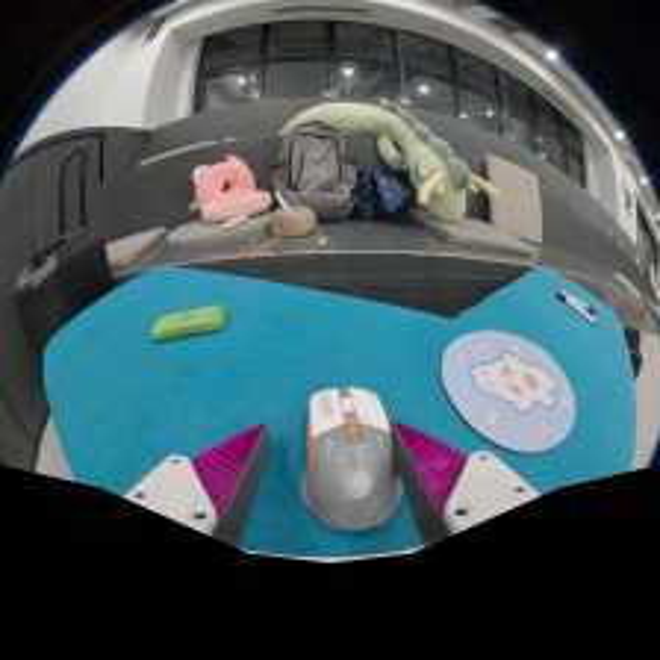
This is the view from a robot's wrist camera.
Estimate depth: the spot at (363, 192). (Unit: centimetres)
93.5
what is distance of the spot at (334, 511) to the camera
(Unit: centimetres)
11.4
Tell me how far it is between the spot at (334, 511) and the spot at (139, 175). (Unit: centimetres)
147.9
